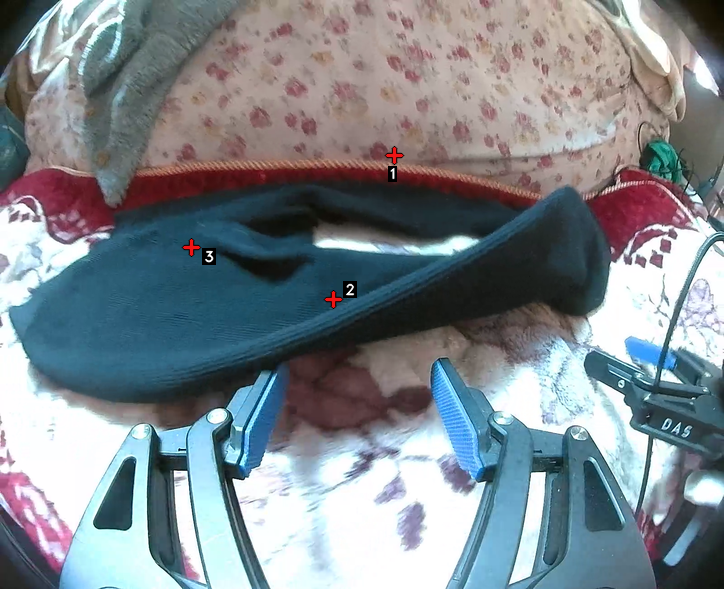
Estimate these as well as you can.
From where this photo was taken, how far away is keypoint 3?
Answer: about 178 millimetres
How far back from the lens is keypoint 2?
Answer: about 162 millimetres
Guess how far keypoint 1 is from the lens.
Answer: about 312 millimetres
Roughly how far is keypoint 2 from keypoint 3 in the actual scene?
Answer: about 117 millimetres
